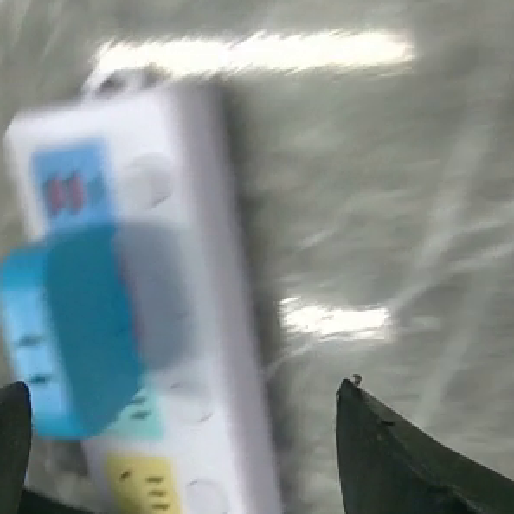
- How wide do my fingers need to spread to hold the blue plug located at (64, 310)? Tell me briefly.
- Roughly 5 centimeters.
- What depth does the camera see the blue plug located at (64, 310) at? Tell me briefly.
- Somewhere near 23 centimeters.
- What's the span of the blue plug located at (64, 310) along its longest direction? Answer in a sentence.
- I'd say 7 centimeters.
